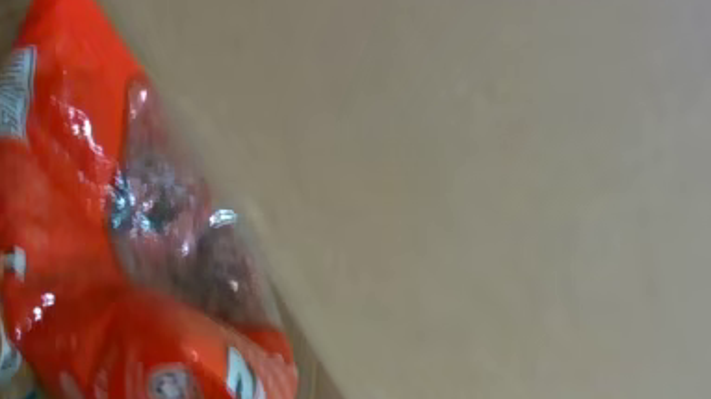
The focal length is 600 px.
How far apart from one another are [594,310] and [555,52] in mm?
150

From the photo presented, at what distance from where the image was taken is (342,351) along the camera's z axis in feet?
1.22

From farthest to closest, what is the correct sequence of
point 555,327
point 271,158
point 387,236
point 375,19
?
point 555,327 > point 387,236 > point 271,158 > point 375,19

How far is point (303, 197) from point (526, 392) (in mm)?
190

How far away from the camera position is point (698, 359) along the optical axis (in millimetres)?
372

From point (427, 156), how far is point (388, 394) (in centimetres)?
16.6

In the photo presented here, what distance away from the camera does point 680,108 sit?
30.1 centimetres

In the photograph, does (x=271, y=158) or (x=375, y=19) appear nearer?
(x=375, y=19)

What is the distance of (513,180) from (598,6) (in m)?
0.09

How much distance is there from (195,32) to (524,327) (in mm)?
244

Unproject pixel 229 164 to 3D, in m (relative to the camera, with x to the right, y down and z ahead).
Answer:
(-0.067, -0.018, 0.311)

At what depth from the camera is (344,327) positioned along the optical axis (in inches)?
14.31

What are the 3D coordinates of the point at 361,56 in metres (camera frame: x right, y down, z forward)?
(0.001, -0.067, 0.287)

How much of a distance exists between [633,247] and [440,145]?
11.7cm

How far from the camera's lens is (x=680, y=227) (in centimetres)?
33.0

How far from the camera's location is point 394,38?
28.4cm

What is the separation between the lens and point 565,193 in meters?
0.32

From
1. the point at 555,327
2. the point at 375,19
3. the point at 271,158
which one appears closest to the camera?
the point at 375,19

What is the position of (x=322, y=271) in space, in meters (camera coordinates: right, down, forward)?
(-0.020, 0.041, 0.344)

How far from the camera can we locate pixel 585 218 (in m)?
0.33

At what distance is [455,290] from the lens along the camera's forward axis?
1.149 ft

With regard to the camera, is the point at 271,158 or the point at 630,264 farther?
the point at 630,264

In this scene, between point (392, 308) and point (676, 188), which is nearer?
point (676, 188)
